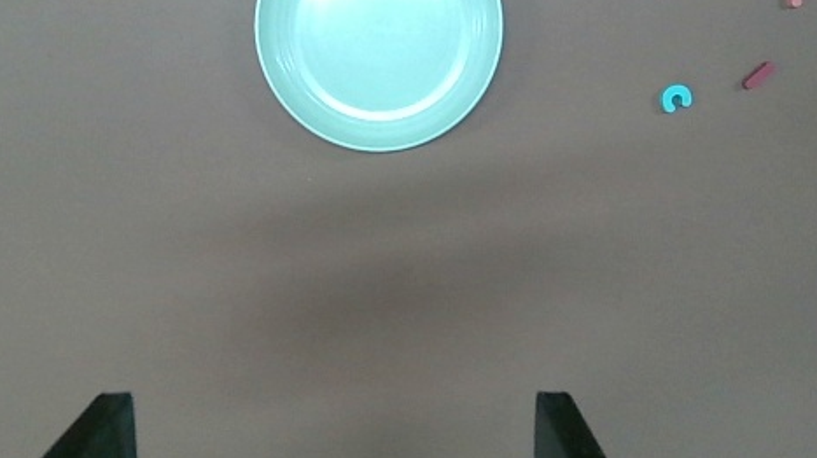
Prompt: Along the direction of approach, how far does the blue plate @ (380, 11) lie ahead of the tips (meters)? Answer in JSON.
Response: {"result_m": 0.408}

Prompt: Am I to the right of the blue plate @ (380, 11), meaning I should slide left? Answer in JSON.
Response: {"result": false}

